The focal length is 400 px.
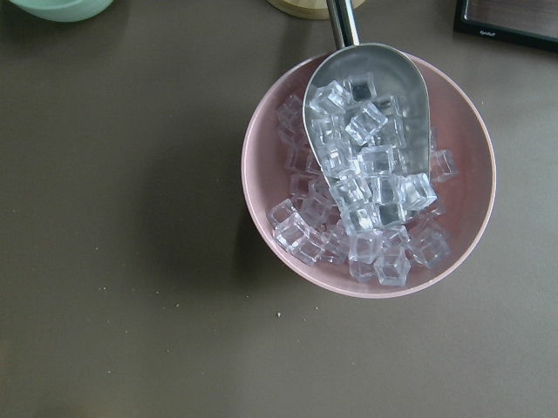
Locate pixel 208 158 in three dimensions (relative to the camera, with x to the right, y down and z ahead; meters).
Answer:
(-0.073, -0.050, 0.413)

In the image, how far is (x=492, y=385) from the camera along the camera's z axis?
1.273 feet

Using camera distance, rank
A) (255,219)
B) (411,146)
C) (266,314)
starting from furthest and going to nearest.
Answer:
(266,314), (411,146), (255,219)

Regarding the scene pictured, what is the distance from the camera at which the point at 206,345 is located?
1.273ft

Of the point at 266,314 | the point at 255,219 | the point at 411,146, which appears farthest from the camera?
the point at 266,314

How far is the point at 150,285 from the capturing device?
15.53 inches

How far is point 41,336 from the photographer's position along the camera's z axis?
1.264 ft

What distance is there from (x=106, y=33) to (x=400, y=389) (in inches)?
18.52

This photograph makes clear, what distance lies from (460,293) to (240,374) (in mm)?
230

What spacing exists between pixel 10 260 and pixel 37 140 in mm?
123

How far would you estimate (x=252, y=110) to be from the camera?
16.56 inches

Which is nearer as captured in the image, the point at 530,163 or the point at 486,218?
the point at 486,218

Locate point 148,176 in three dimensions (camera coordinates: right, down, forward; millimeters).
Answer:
(-133, -32, 409)

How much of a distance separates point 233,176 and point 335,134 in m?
0.130

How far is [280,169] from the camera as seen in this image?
386 mm

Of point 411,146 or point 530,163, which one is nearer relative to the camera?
point 411,146

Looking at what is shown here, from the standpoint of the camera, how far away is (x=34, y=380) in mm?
380

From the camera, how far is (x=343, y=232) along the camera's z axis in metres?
0.338

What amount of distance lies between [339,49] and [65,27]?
1.002 feet

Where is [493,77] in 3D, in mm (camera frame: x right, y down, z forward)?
(228, -139, 429)

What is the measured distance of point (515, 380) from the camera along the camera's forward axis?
0.389 metres

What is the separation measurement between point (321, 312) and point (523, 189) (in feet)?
0.798
